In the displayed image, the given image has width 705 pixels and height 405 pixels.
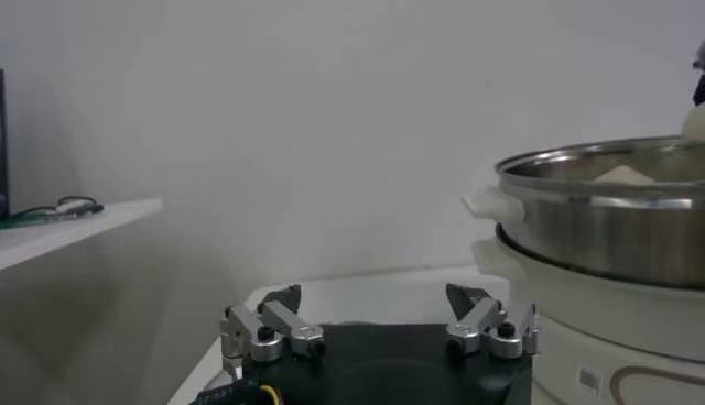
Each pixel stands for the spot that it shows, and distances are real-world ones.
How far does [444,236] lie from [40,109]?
0.798 meters

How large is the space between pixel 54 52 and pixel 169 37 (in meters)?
0.216

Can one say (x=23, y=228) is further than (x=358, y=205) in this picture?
No

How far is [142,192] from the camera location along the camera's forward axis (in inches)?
27.51

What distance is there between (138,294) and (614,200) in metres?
0.828

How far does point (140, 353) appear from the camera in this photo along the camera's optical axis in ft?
2.561

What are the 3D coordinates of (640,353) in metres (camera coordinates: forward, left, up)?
(0.271, -0.216, -0.112)

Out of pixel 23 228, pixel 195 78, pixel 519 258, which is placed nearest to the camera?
pixel 519 258

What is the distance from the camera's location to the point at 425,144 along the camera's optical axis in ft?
2.149

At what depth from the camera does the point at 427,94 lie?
635mm

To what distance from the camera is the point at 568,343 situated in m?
0.314

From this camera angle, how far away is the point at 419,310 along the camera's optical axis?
54.9cm

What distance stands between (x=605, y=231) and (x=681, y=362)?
0.104 meters

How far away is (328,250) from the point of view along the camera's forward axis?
70.7 centimetres

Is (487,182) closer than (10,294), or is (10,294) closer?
(487,182)

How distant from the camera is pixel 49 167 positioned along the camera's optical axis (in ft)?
2.286

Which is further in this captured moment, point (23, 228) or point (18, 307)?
point (18, 307)

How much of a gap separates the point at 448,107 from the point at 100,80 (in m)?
0.635

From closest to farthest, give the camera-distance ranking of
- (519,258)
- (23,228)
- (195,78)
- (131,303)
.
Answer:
(519,258)
(23,228)
(195,78)
(131,303)

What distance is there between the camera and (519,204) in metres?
0.329

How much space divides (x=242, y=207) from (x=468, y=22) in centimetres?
52.1

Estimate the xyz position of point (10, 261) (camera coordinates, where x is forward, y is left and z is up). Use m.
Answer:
(0.362, 0.349, -0.056)

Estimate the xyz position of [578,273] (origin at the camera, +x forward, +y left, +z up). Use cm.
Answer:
(28.5, -17.7, -5.3)
